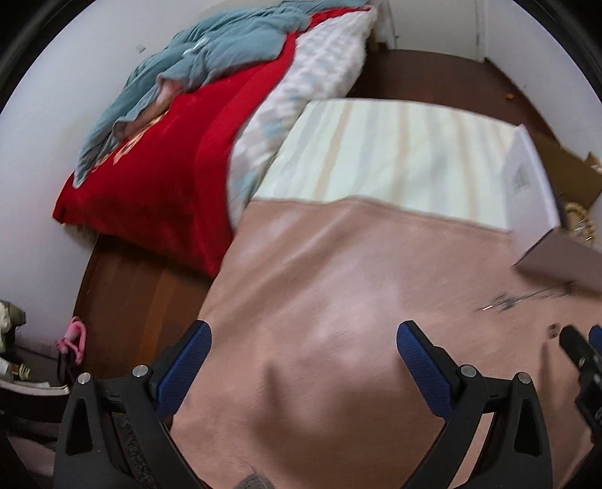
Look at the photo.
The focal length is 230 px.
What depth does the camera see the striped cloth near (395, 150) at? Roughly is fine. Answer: 0.23 meters
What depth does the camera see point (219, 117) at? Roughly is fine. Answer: 0.27 meters
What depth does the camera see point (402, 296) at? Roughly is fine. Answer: 0.17 meters
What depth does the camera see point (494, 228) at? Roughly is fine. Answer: 0.16 meters
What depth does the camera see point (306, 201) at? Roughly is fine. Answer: 0.23 meters
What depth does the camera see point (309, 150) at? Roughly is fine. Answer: 0.27 meters
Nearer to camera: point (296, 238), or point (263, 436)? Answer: Point (263, 436)
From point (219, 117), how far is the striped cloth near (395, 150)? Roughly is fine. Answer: 0.24 meters
